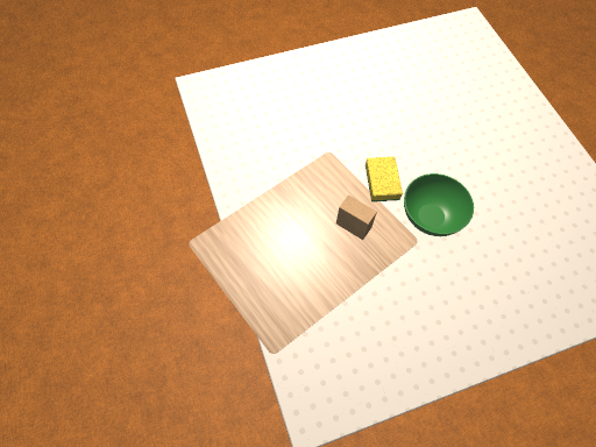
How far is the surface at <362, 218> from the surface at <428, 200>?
210 mm
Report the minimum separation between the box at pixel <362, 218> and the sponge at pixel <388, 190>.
62 mm
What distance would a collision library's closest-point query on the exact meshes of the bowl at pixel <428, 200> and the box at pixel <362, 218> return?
69 mm
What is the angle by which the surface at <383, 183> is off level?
0°
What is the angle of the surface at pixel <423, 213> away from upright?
88°
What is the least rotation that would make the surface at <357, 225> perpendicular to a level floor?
1°
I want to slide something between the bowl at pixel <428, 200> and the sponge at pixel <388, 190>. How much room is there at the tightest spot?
14 mm
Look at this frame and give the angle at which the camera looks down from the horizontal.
62°
